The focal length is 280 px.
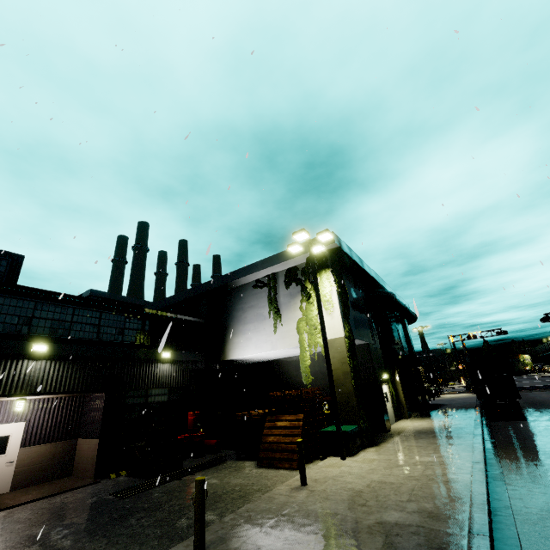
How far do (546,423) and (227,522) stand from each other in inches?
733

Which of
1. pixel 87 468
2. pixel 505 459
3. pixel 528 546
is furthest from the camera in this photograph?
pixel 87 468

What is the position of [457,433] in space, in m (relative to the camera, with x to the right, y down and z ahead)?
(8.95, 7.77, 13.48)

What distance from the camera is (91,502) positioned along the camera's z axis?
909cm

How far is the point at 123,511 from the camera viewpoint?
802cm

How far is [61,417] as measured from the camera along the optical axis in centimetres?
1291

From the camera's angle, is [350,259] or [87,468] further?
[350,259]

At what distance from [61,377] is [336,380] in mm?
12311

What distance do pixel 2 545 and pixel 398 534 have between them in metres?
9.19

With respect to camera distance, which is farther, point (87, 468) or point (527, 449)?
point (87, 468)

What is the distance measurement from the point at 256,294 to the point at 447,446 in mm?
12549

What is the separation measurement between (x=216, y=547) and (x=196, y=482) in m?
1.22

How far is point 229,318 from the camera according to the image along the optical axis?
64.3 ft

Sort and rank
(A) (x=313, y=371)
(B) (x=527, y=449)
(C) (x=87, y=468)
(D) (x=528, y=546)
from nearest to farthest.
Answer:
1. (D) (x=528, y=546)
2. (B) (x=527, y=449)
3. (C) (x=87, y=468)
4. (A) (x=313, y=371)

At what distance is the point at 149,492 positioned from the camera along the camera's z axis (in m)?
9.48

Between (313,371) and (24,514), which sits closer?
(24,514)

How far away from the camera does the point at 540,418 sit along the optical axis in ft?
55.6

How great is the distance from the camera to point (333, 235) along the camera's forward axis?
555 inches

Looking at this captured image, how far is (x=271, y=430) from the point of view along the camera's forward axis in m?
12.1

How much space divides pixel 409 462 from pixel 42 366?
14617 millimetres

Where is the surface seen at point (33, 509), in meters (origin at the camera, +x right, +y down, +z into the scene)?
(-7.88, 7.63, 8.96)

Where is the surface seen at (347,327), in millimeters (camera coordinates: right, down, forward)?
(3823, 2782, 14477)

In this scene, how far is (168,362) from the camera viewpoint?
1606 centimetres
